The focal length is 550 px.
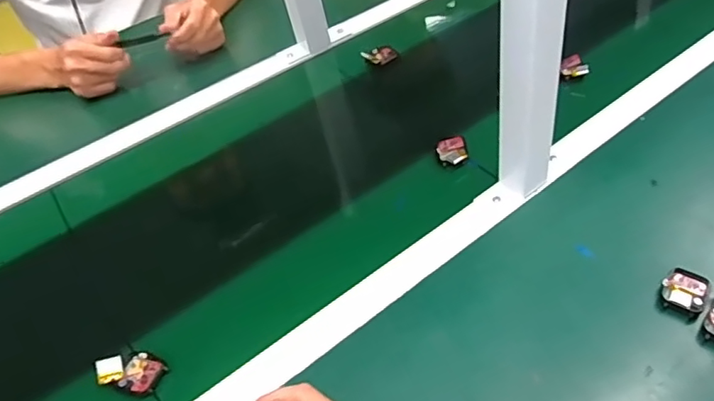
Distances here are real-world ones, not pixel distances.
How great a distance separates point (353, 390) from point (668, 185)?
403 mm

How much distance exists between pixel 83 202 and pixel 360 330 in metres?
0.394

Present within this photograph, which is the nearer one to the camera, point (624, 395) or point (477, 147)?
point (624, 395)

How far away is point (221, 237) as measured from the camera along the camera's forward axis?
4.034 ft

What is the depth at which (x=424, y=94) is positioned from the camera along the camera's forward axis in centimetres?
106.8

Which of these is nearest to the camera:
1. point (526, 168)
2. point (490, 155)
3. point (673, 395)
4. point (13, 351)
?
point (673, 395)

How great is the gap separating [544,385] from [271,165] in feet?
2.935

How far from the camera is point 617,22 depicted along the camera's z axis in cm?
168.5

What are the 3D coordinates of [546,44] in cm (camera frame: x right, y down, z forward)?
(16.7, -13.6, 46.2)

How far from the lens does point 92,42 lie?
0.813 metres

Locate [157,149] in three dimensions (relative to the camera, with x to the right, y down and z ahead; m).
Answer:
(-0.272, -0.071, 0.812)

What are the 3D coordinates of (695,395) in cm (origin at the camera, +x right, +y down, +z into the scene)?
(28.0, 16.2, 41.6)

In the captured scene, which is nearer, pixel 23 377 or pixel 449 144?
pixel 449 144

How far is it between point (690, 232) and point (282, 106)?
2.041 feet

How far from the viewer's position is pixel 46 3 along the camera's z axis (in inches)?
39.04

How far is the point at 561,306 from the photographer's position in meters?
0.483

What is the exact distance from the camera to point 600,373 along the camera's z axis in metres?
0.433

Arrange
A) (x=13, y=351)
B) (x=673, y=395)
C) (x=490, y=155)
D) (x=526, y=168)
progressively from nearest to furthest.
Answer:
(x=673, y=395) < (x=526, y=168) < (x=490, y=155) < (x=13, y=351)

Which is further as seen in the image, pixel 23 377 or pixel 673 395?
pixel 23 377

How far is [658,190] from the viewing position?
1.856 feet

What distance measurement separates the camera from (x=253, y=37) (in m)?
1.069

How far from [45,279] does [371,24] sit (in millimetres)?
586

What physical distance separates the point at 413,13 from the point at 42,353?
0.786m
